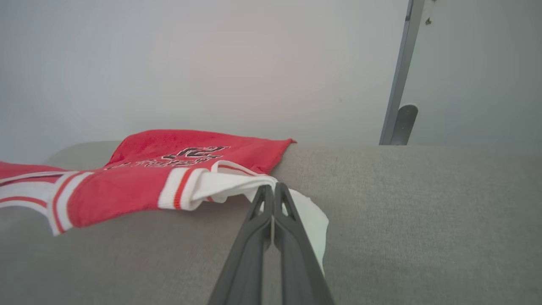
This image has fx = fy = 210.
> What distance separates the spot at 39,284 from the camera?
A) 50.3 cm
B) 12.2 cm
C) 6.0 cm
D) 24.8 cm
D)
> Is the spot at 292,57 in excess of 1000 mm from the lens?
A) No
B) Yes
A)
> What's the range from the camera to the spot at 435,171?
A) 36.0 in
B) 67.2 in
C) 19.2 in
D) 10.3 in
D)
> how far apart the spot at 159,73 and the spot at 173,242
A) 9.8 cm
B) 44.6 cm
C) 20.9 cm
B)
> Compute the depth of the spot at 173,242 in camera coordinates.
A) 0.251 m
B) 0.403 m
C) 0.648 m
A)
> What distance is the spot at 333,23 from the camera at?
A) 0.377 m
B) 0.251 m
A)
